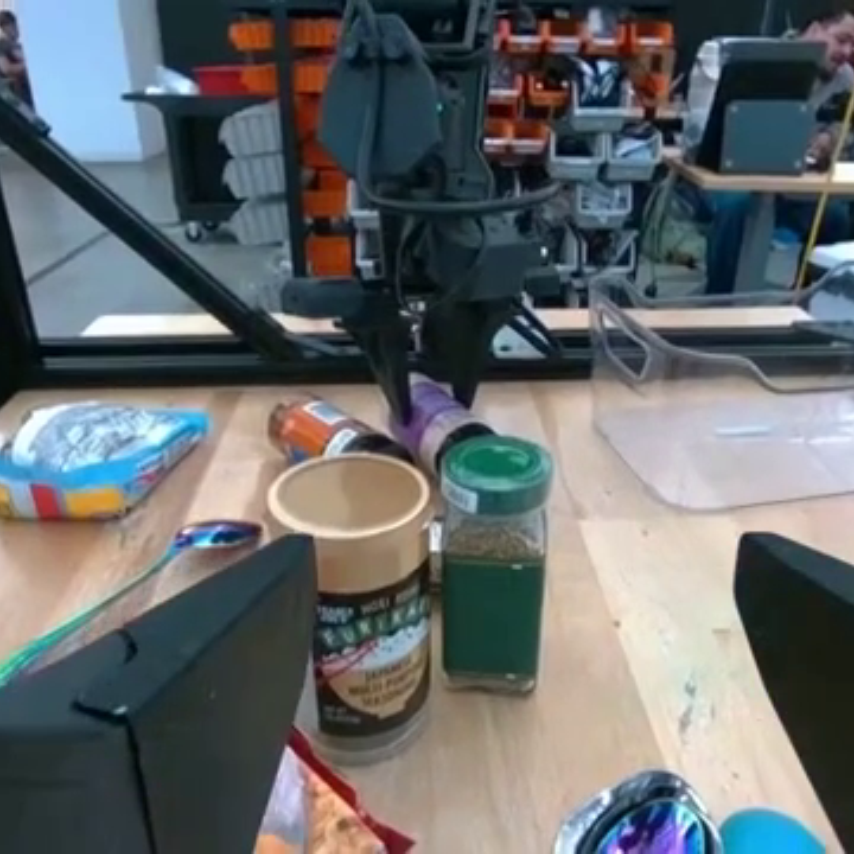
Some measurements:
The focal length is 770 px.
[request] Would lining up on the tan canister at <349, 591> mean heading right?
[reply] Nope
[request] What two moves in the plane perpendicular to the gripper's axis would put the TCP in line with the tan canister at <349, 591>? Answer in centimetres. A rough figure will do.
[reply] left: 5, down: 9
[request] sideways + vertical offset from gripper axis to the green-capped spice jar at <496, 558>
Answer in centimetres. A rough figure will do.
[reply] right: 1, down: 10
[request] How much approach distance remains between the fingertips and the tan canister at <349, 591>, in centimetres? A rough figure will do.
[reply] 13
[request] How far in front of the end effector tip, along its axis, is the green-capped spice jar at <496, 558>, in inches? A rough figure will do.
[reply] 7
